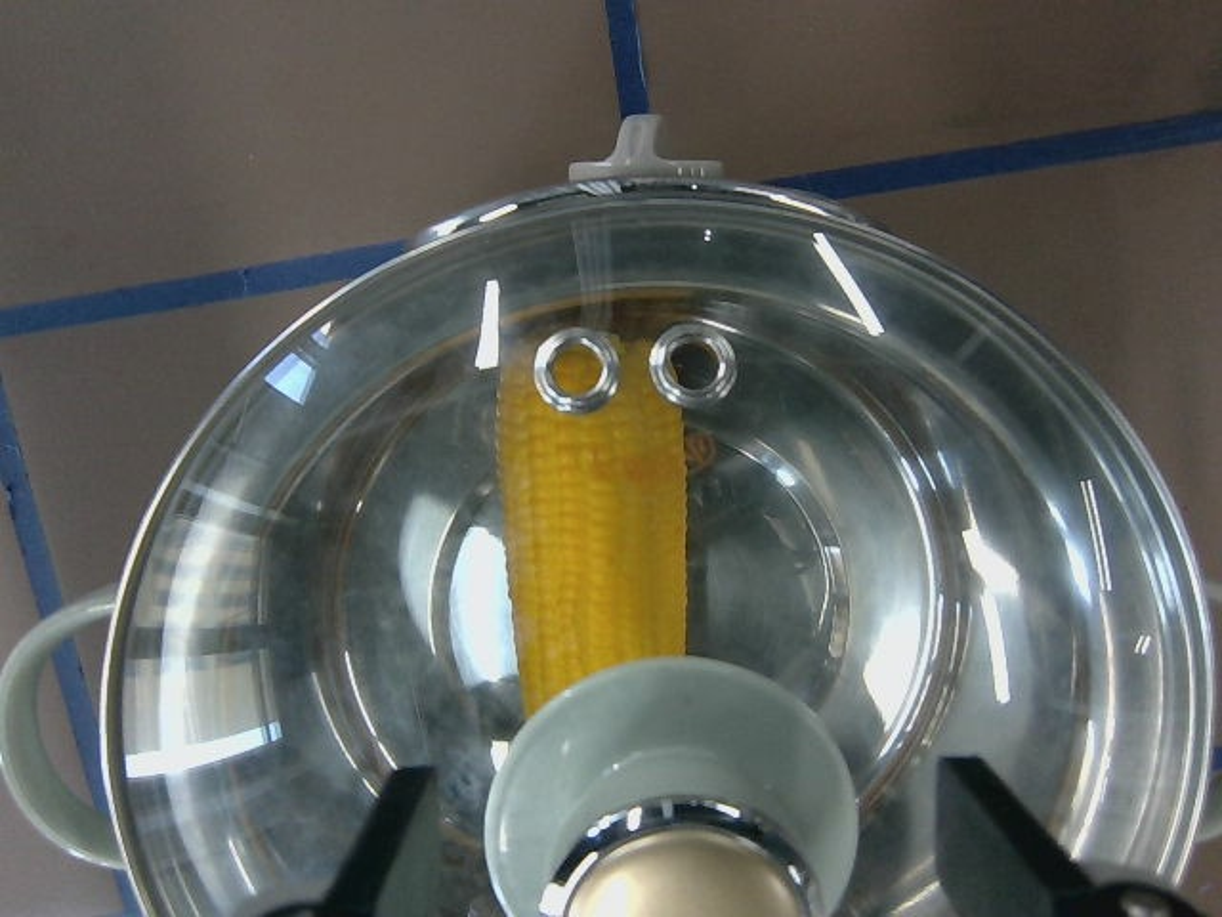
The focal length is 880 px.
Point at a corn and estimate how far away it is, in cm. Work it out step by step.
Pixel: (592, 482)
Edges: (505, 530), (684, 523)
Size in pixels = √((684 - 505)² + (530 - 523)²) = 179 px
Physical size ≈ 4.8 cm
Distance from the camera = focal length · physical size / size in pixels = 880 · 4.8 / 179 = 23.6 cm
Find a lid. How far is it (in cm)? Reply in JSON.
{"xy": [631, 419], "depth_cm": 21.8}
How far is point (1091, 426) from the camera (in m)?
0.19
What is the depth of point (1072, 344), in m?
0.31
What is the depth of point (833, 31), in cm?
29.0
